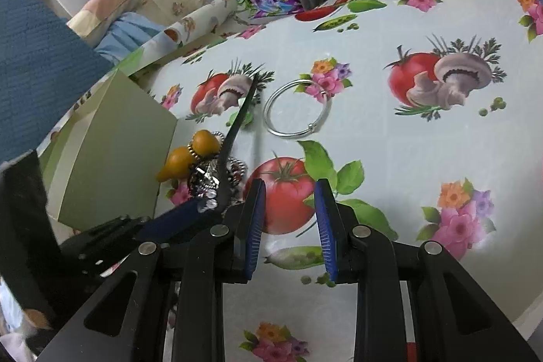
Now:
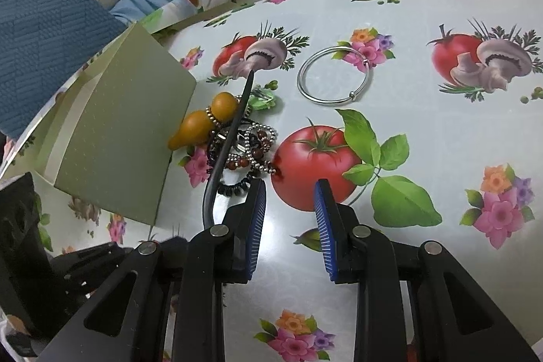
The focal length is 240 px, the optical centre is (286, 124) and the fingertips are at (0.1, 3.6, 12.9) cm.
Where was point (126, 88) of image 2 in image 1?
[113, 131]
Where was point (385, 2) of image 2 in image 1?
[345, 29]
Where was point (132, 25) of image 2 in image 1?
[116, 67]
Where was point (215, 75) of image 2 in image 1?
[192, 113]
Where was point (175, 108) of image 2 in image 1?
[159, 146]
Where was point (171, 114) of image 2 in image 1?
[156, 152]
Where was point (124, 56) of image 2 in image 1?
[111, 98]
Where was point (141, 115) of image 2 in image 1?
[129, 155]
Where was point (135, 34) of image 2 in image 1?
[117, 79]
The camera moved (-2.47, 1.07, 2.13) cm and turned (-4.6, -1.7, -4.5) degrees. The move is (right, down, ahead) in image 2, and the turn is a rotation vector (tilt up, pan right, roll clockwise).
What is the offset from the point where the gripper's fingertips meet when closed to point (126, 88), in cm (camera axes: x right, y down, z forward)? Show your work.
In image 1: (113, 131)
Lens distortion: too large to triangulate
Depth ~ 18.0 cm
Right of the camera ~ -14.6 cm
Down from the camera ~ -3.3 cm
Offset = (right, down, depth) - fingertips = (-14.6, -3.3, 18.0) - (0.1, 3.6, 12.9) = (-14.7, -6.9, 5.1) cm
Is that point where the fingertips would close? no
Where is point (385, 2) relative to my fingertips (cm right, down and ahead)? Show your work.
In image 1: (345, 29)
Lens distortion: too large to triangulate
Depth ~ 22.1 cm
Right of the camera ~ 10.8 cm
Down from the camera ~ -13.3 cm
Offset = (right, down, depth) - fingertips = (10.8, -13.3, 22.1) - (0.1, 3.6, 12.9) = (10.7, -16.9, 9.2) cm
Is that point where the fingertips would close? no
